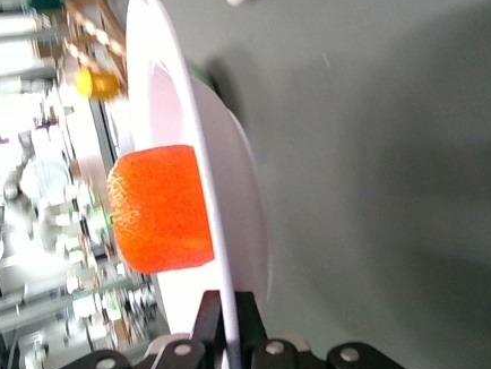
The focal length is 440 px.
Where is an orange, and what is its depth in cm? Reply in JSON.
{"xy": [162, 233], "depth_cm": 19.3}
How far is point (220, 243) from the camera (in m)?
0.134
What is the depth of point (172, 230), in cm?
19.3
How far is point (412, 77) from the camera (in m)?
0.257
